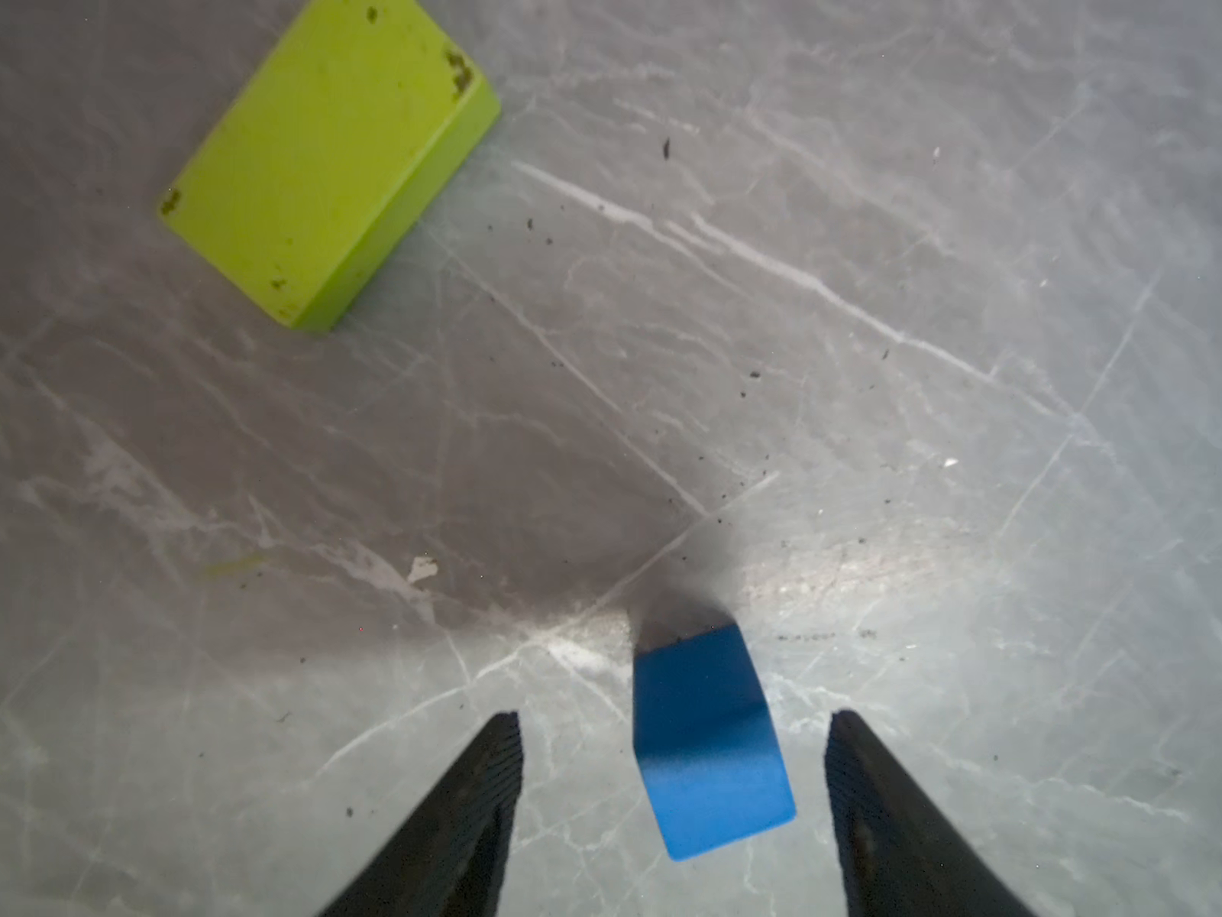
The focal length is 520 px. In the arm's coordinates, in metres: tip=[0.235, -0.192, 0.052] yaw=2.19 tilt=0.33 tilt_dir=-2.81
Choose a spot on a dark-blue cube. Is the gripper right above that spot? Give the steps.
Dark-blue cube: pixel (706, 739)
Going straight down, the gripper lands at: (655, 631)
Offset right in the picture: about 0.008 m
Offset up in the picture: about -0.008 m
Picture right, in the arm's axes = (cos(yaw), sin(yaw)) = (cos(2.19), sin(2.19)) = (-0.580, 0.814)
Picture up, in the arm's axes = (-sin(yaw), cos(yaw)) = (-0.814, -0.580)
Move = offset right * picture right + offset up * picture up = 0.008 * (-0.580, 0.814) + (-0.008) * (-0.814, -0.580) = (0.002, 0.011) m
Target = tip + move = (0.235, -0.192) + (0.002, 0.011) = (0.237, -0.181) m
Distance to move = sqrt(0.002^2 + 0.011^2) = 0.011 m
Lined up (within 0.02 m)? 0.011 < 0.02, so yes
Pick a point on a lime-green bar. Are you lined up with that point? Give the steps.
Lime-green bar: pixel (321, 159)
Going straight down, the gripper lands at: (655, 631)
Offset right in the picture: about -0.064 m
Offset up in the picture: about 0.101 m
Picture right, in the arm's axes = (cos(yaw), sin(yaw)) = (cos(2.19), sin(2.19)) = (-0.580, 0.814)
Picture up, in the arm's axes = (-sin(yaw), cos(yaw)) = (-0.814, -0.580)
Move = offset right * picture right + offset up * picture up = -0.064 * (-0.580, 0.814) + 0.101 * (-0.814, -0.580) = (-0.045, -0.111) m
Target = tip + move = (0.235, -0.192) + (-0.045, -0.111) = (0.190, -0.303) m
Distance to move = sqrt((-0.045)^2 + (-0.111)^2) = 0.120 m
Lined up (within 0.02 m)? 0.120 >= 0.02, so no
